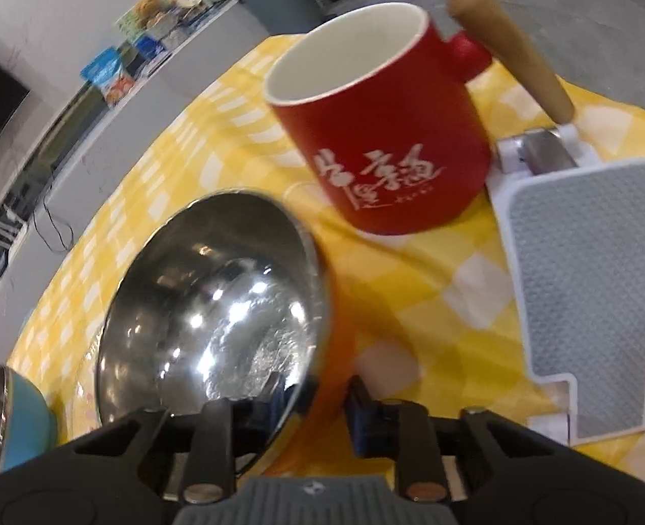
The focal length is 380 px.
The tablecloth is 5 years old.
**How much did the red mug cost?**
Can't tell from the photo

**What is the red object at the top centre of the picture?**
A mug

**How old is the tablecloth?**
The tablecloth is 5 years old.

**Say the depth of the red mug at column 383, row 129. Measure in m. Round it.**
0.13 m

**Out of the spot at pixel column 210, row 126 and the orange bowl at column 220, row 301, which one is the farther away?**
the spot at pixel column 210, row 126

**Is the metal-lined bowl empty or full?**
Empty

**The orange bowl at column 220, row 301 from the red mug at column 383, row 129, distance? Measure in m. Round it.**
0.11 m

